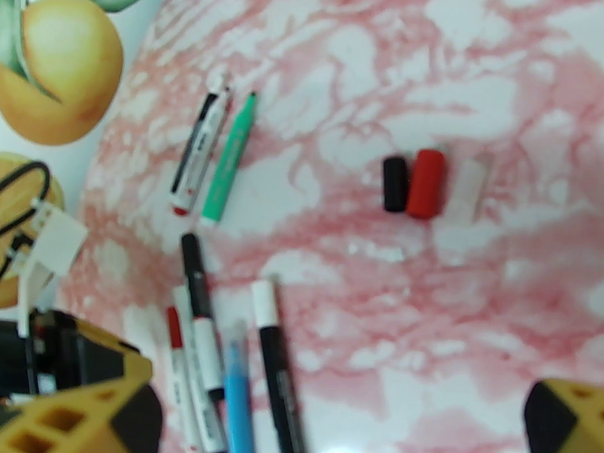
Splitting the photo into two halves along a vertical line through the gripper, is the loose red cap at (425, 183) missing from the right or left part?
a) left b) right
a)
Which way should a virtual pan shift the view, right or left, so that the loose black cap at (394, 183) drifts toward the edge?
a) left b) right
a)
